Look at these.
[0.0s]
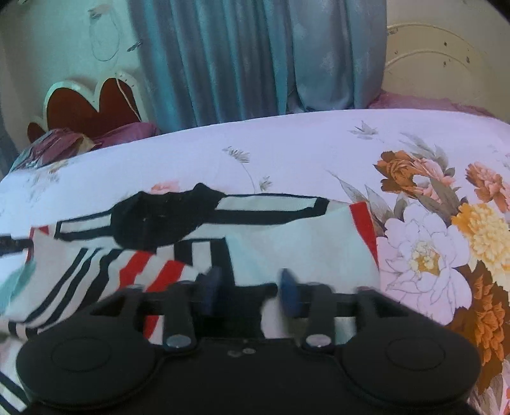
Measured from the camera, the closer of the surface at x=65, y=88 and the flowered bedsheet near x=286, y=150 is the flowered bedsheet near x=286, y=150.
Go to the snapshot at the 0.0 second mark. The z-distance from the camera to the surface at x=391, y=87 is 1150 mm.
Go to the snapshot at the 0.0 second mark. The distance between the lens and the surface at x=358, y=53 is 999 mm.
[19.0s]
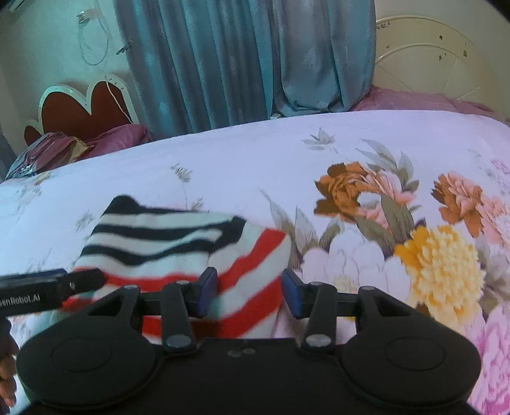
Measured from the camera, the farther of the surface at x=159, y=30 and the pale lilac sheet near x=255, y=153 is the surface at x=159, y=30.
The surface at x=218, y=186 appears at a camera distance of 319 mm.
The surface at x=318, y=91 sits 1158 mm from the camera.
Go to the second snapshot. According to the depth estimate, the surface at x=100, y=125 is 1435 mm from the camera.
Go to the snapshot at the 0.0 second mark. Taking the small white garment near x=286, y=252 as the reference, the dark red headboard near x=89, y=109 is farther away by 1140 mm.
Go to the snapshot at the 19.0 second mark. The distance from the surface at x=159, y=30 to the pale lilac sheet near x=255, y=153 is 1335 mm.
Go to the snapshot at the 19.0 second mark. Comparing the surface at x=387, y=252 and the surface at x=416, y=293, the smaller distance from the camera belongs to the surface at x=416, y=293.
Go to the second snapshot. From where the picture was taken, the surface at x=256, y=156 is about 356 mm away.
